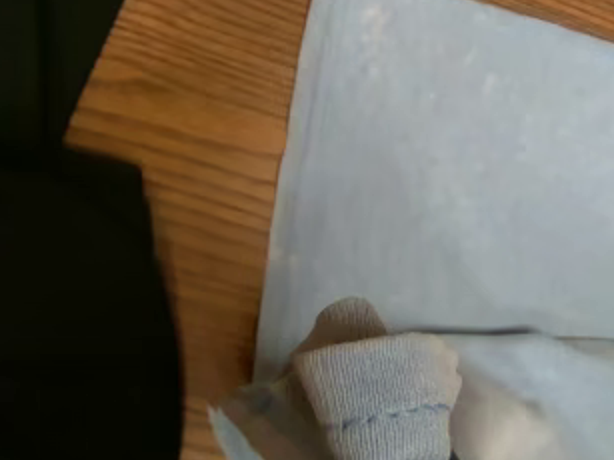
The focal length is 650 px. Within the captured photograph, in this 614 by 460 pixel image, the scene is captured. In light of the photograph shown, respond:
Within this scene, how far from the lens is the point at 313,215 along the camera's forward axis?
0.936ft

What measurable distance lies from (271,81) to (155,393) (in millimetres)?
139

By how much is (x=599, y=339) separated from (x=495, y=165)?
0.319ft

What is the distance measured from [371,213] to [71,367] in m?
0.137

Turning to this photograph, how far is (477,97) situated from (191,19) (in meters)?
0.128

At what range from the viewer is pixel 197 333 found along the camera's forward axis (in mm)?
284

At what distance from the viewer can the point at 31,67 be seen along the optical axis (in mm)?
269

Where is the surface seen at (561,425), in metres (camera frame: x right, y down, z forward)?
(0.119, 0.092, 0.290)

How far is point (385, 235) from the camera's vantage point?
0.287 meters

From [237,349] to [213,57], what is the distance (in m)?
0.124

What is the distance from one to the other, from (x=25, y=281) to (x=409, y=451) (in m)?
0.227

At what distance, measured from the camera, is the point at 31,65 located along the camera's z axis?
269 millimetres

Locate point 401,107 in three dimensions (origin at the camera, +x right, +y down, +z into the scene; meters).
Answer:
(0.042, -0.054, 0.286)

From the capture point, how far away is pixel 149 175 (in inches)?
11.12

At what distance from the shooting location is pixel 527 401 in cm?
28.9

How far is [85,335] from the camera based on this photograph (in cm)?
27.3

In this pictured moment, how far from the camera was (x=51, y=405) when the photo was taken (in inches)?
10.75

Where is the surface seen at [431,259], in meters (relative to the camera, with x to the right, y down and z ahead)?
(0.056, 0.013, 0.288)
